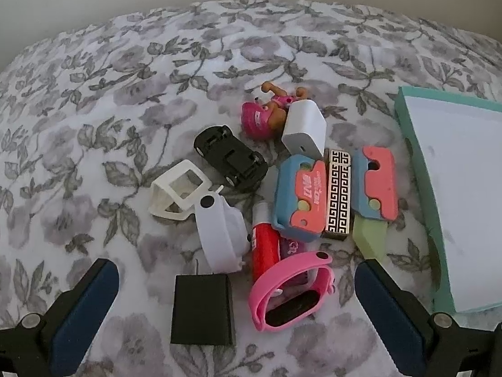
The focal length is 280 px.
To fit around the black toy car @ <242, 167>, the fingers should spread 33 mm.
